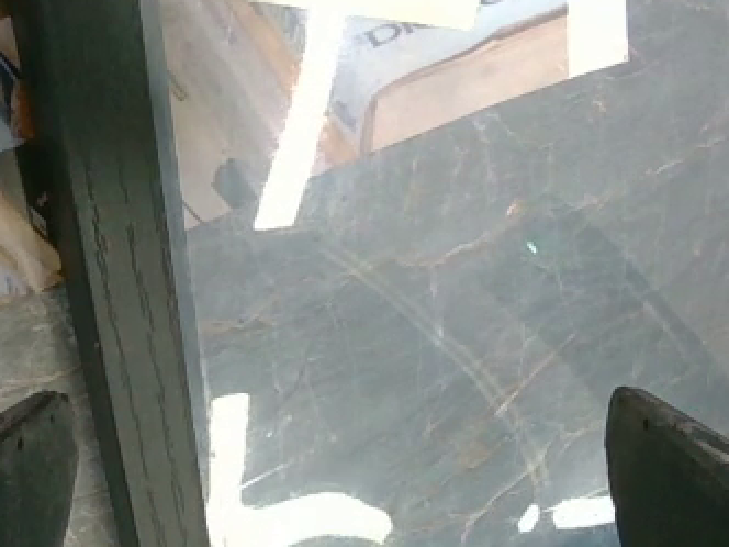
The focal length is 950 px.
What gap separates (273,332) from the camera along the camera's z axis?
20.2 centimetres

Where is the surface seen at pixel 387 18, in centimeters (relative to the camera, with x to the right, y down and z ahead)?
(0.4, -4.8, 18.0)

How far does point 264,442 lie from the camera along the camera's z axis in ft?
0.71

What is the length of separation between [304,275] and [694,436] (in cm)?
10.0

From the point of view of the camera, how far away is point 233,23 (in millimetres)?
162

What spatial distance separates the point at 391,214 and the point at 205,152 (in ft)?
0.16

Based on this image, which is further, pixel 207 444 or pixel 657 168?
pixel 657 168

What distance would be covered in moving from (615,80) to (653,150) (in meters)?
0.03

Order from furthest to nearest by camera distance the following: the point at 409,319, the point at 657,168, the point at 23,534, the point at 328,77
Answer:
the point at 657,168, the point at 409,319, the point at 328,77, the point at 23,534

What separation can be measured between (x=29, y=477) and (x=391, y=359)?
11.5 centimetres

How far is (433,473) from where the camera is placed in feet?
0.85

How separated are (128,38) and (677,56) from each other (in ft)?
0.48

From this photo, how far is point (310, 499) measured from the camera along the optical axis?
0.24 m

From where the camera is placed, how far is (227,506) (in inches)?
8.66

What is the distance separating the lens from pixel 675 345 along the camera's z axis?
30.2 centimetres

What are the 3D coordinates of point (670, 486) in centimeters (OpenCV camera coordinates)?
(3.8, 2.7, 11.8)

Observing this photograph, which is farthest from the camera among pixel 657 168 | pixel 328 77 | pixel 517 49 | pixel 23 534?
pixel 657 168

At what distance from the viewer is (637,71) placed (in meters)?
0.23

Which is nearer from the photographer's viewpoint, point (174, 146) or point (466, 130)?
point (174, 146)

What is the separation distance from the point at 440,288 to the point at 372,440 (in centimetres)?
4.3

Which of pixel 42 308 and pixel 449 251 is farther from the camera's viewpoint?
pixel 449 251

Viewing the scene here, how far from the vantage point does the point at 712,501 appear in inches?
4.11

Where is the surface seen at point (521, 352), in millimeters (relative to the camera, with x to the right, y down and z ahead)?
(42, 21, 257)
